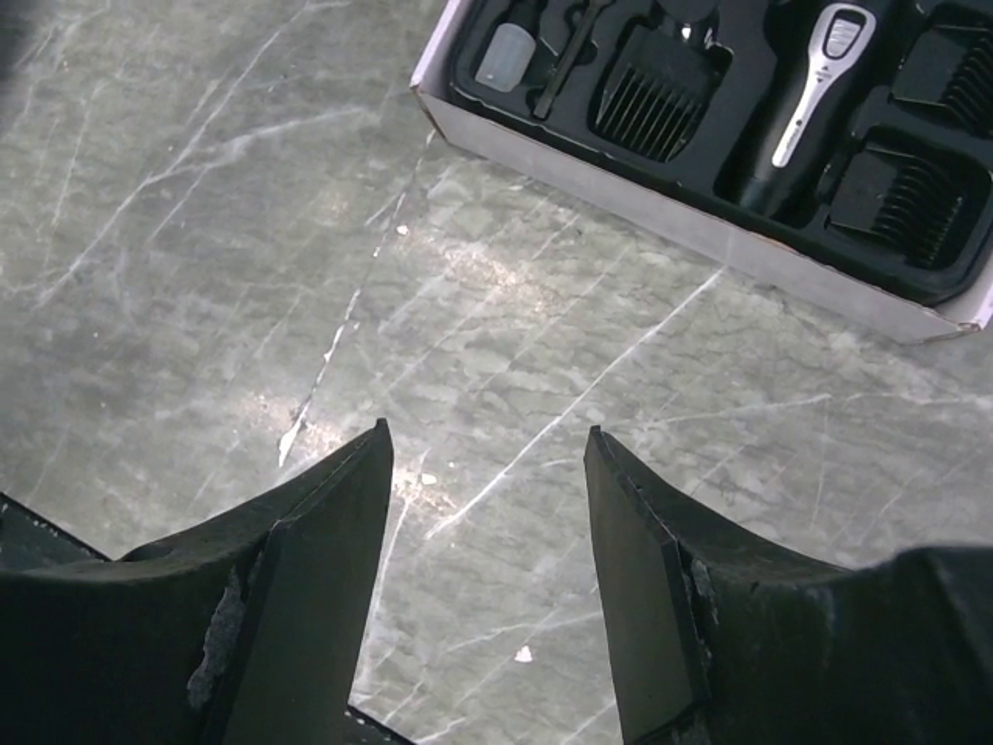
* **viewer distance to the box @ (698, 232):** 0.29 meters
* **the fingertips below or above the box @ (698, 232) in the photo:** below
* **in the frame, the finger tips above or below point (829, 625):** above
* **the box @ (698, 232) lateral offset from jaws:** 0.10 meters to the right
